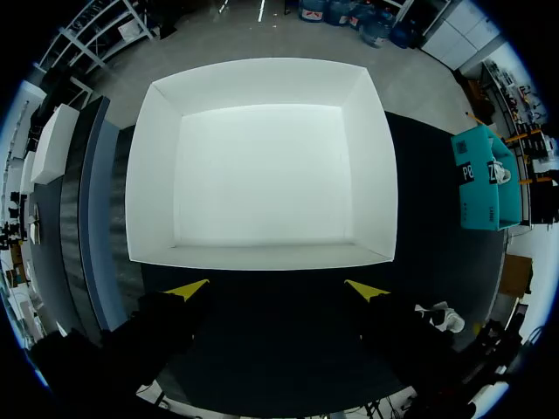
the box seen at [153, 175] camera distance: 26.8 cm
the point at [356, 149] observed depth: 31.0 cm
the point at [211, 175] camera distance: 34.5 cm
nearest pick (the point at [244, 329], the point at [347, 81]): The point at [347, 81]
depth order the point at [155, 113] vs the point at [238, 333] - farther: The point at [238, 333]
